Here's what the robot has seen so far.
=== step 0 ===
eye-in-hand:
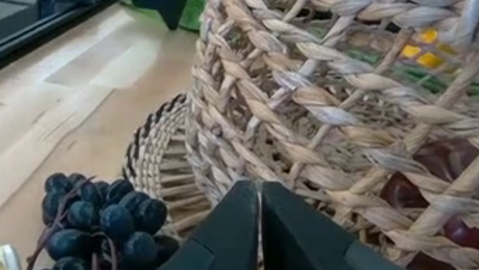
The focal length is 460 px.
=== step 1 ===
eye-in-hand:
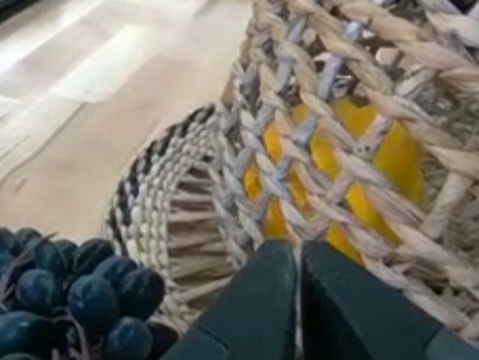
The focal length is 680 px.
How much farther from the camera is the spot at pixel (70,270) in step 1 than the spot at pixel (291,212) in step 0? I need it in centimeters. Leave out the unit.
10.4
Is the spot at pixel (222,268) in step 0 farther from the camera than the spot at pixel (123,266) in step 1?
no
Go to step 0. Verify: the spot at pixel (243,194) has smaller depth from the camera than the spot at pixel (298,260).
no
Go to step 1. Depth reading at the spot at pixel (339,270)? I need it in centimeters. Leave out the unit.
9.1
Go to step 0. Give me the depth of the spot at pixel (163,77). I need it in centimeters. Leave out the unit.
46.0
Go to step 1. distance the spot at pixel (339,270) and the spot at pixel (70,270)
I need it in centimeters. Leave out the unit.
11.7
